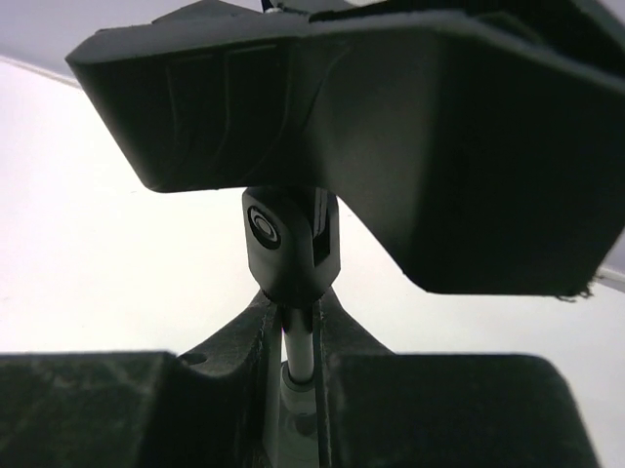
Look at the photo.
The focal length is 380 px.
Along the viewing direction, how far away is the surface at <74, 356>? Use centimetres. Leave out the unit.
3.5
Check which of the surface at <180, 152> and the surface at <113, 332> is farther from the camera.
surface at <113, 332>
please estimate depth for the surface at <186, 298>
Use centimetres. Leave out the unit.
36.7
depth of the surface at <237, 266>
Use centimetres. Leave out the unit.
39.1
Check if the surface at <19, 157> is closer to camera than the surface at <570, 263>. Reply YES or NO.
NO
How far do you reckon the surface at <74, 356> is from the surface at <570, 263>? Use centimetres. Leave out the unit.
6.4
